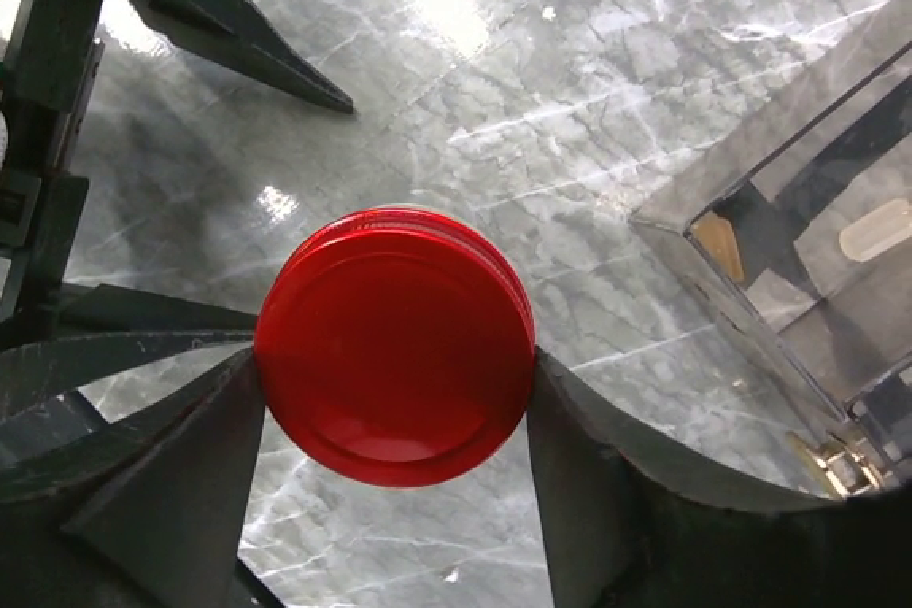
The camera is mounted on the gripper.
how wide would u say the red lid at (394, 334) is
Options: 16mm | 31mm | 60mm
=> 60mm
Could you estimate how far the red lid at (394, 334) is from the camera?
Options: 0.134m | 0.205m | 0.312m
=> 0.134m
